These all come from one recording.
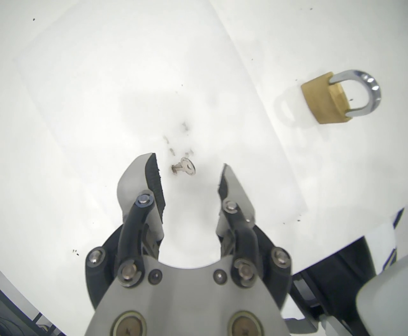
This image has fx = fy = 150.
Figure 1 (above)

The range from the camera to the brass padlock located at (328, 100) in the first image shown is 5 inches.
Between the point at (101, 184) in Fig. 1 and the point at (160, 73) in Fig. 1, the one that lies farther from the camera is the point at (101, 184) in Fig. 1.
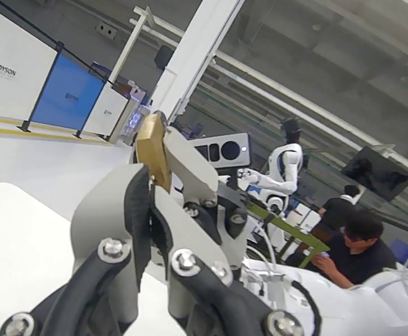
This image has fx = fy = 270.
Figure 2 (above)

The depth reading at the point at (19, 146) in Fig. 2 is 101 inches.
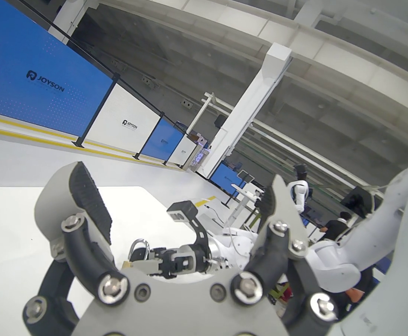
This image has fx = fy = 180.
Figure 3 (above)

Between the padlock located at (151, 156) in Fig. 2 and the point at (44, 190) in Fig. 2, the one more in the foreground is the padlock located at (151, 156) in Fig. 2.
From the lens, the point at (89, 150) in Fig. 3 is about 94 inches away.
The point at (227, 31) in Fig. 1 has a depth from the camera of 5 inches.
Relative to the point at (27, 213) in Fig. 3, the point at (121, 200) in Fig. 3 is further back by 12 inches.
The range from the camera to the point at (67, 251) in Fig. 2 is 20 inches.
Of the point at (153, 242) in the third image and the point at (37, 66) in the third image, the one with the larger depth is the point at (37, 66) in the third image.
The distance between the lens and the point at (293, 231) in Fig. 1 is 7 inches.
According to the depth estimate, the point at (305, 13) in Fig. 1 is 5 inches from the camera.
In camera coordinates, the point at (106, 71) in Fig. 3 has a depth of 83 inches.
